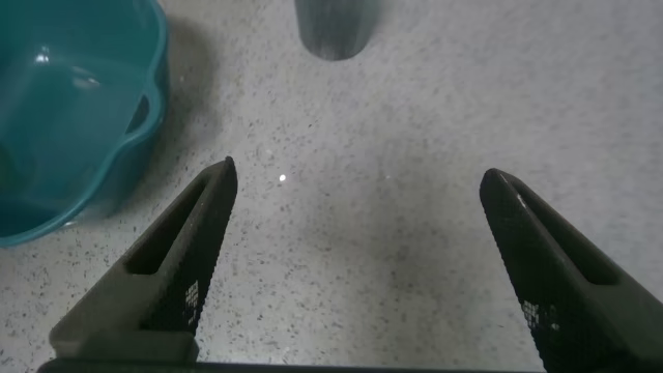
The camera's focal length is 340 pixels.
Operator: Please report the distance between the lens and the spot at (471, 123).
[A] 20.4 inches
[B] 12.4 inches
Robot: B
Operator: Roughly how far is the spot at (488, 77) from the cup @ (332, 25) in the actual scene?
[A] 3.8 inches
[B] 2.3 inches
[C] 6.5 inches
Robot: C
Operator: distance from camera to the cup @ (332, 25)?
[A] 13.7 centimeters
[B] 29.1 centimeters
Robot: B
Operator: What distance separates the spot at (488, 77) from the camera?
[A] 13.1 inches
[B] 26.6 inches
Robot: A
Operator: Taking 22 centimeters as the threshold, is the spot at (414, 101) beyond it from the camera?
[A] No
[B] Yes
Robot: B
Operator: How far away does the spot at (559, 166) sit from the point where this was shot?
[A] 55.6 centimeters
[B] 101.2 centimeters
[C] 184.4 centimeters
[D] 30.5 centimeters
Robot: D
